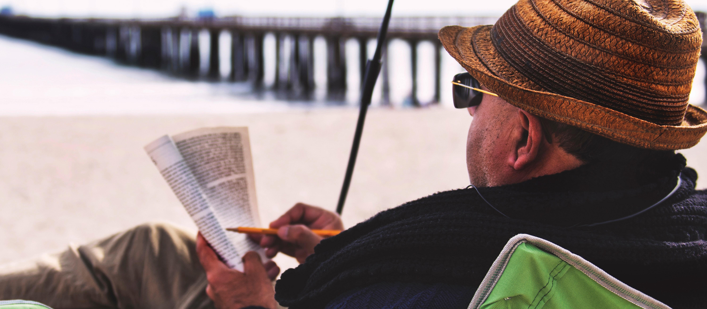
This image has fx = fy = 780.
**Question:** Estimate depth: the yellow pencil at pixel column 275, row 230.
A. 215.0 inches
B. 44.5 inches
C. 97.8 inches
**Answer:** B

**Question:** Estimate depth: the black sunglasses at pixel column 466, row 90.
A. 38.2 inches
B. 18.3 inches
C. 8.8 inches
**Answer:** A

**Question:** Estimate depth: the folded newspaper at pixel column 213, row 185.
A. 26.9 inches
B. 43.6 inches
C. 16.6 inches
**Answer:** B

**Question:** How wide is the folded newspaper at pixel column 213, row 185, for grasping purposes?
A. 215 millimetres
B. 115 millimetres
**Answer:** B

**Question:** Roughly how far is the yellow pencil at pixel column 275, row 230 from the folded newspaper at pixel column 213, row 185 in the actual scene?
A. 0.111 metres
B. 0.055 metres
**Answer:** A

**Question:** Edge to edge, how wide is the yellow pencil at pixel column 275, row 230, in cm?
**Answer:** 0.6 centimetres

